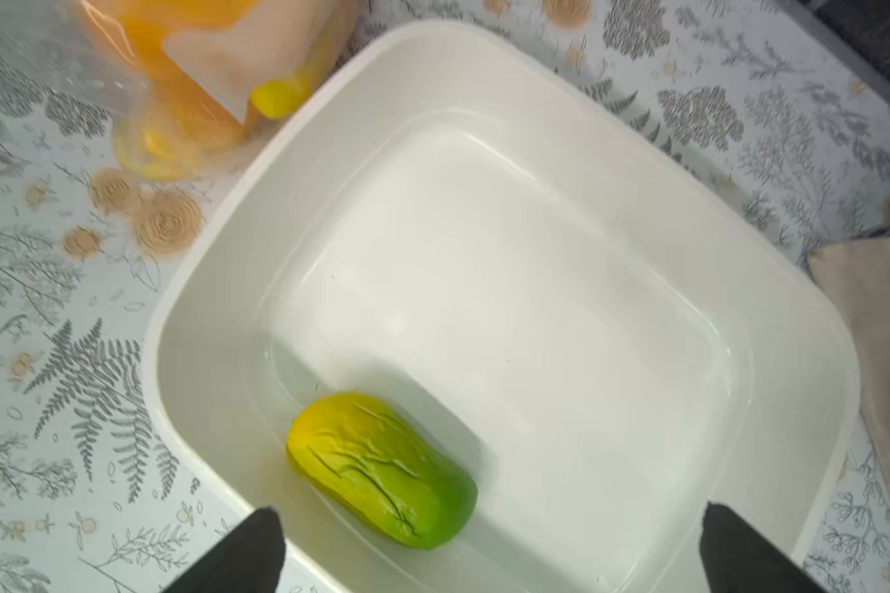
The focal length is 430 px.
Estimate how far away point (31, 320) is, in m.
0.291
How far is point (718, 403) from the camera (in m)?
0.326
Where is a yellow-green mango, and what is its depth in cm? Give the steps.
Location: (384, 468)
Edge pixels: (305, 407), (459, 532)
Size in pixels = sqrt((459 - 305)^2 + (532 - 407)^2) = 198 px
Real size: about 11.7 cm
Depth = focal length * real size / size in pixels = 430 * 11.7 / 198 = 25.4 cm
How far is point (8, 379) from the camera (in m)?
0.285
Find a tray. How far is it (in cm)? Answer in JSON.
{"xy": [531, 281], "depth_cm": 32.7}
